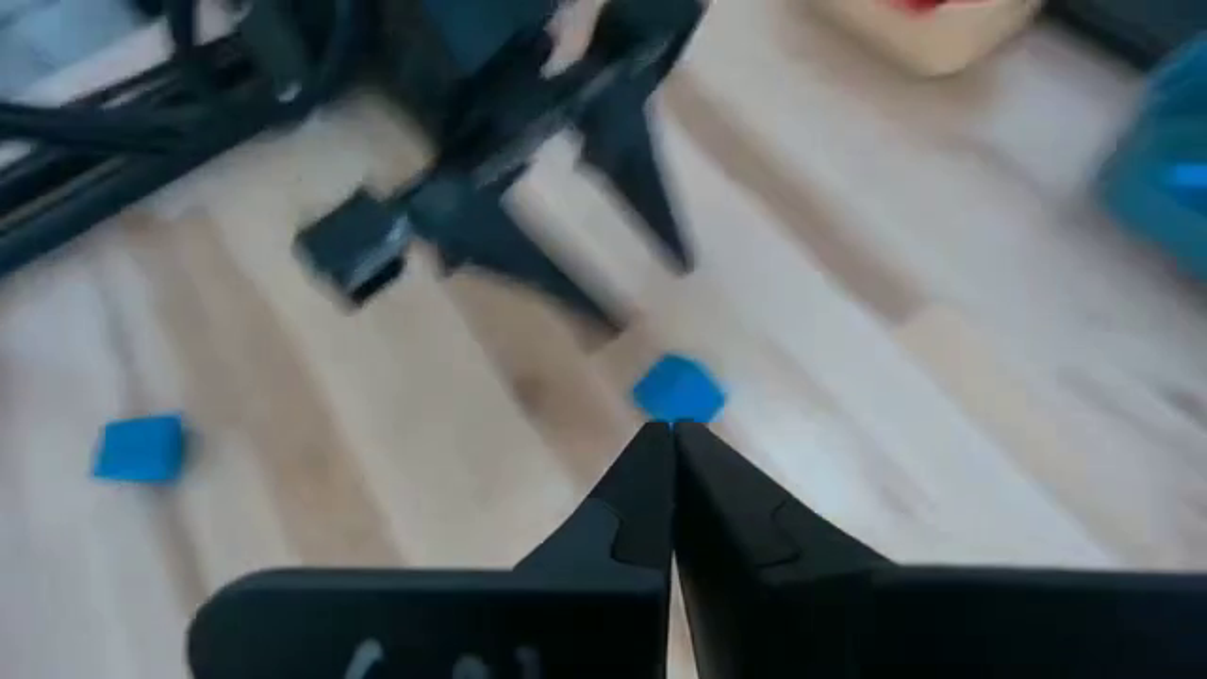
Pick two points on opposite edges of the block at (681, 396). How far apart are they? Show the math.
Physical size ≈ 4.0 cm
Opposite edges: (650, 368), (710, 422)
Size in the image = √((710 − 650)² + (422 − 368)²) = 81 px
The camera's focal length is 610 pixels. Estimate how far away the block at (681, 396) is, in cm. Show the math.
Distance = focal length × physical size / size in the image = 610 × 4.0 / 81 = 30.1 cm
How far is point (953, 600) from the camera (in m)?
0.034
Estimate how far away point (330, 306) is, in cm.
35.5
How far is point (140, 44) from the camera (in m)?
0.444
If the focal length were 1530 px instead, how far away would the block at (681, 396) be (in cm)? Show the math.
Distance = focal length × physical size / size in the image = 1530 × 4.0 / 81 = 75.6 cm
